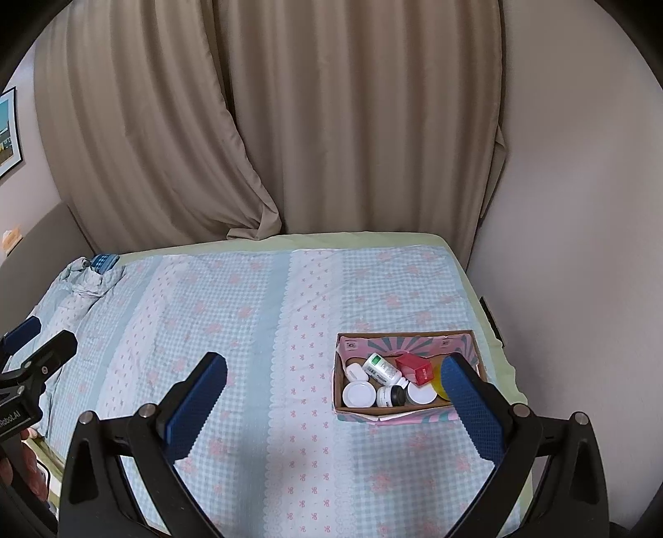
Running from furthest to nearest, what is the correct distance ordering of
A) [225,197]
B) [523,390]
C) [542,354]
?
[225,197] → [523,390] → [542,354]

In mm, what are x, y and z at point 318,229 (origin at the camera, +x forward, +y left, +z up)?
(1038, 59, 223)

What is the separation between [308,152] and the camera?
2.623 feet

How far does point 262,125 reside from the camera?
731mm

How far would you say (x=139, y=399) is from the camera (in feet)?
1.61

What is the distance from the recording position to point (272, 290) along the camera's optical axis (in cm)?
77.1

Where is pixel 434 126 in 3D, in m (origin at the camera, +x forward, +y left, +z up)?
(0.717, -0.359, 0.551)

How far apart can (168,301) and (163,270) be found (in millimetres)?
201

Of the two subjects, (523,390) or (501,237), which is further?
(501,237)

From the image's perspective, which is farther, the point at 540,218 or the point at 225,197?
the point at 225,197

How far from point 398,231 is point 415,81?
0.63 m

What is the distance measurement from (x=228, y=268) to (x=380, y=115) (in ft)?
2.48

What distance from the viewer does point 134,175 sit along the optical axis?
29.48 inches

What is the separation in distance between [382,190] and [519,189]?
518 millimetres

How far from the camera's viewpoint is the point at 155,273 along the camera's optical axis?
2.811 ft

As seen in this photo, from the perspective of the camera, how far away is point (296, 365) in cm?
59.2

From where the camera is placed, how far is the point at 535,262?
0.58m

